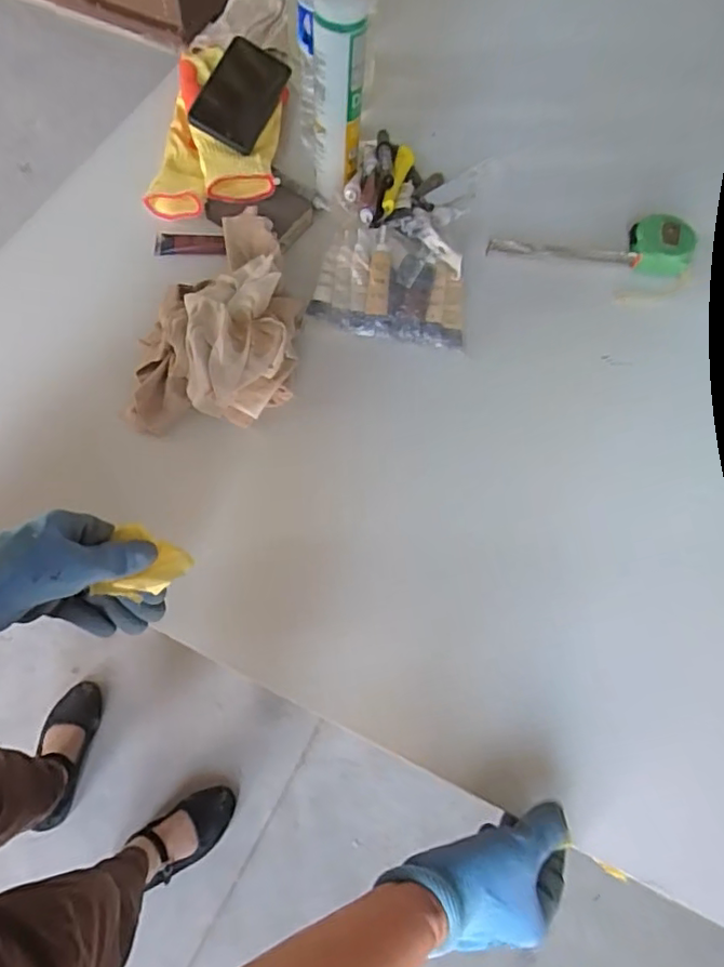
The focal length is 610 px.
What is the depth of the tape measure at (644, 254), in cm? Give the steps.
Edge pixels: (489, 240), (688, 268)
Actual size ≈ 22.2 cm
Size in the image = √((688 - 489)² + (268 - 240)²) = 201 px
Depth = focal length × actual size / size in the image = 610 × 22.2 / 201 = 67.4 cm
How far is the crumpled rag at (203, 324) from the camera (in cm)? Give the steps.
Edge pixels: (246, 208), (245, 426)
Actual size ≈ 21.4 cm
Size in the image = √((246 - 245)² + (426 - 208)²) = 218 px
Depth = focal length × actual size / size in the image = 610 × 21.4 / 218 = 59.9 cm
